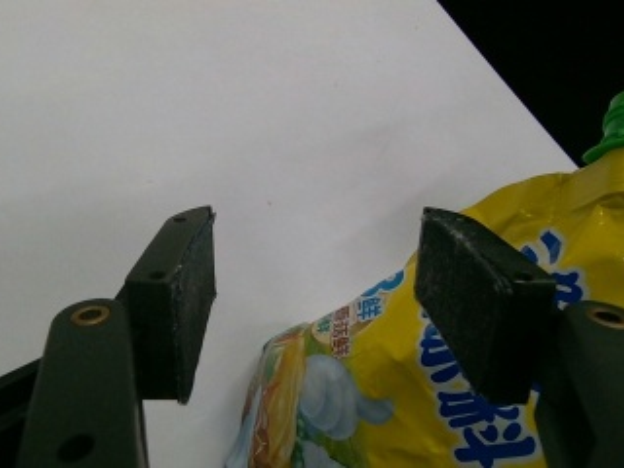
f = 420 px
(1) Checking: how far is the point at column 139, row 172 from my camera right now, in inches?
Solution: About 9.2 inches from the camera.
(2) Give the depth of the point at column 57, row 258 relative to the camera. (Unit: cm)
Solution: It's roughly 18.9 centimeters from the lens.
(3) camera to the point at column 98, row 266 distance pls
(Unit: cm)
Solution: 19.8 centimeters from the camera.
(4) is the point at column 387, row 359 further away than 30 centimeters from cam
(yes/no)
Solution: No.
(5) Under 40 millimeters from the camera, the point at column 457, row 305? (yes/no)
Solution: No.
